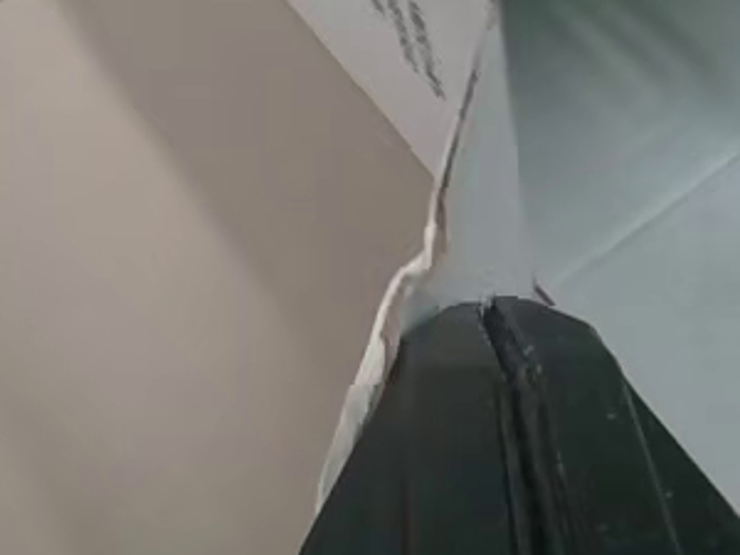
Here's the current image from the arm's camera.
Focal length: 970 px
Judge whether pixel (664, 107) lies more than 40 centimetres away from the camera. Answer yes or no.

No.

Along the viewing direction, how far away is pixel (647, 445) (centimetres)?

Approx. 6.8 centimetres.

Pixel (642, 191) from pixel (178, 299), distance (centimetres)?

Approx. 8.8 centimetres.

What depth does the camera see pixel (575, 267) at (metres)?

Approx. 0.169 metres.

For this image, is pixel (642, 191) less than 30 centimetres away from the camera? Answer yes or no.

Yes.

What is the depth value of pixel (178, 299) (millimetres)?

Approx. 185 millimetres.

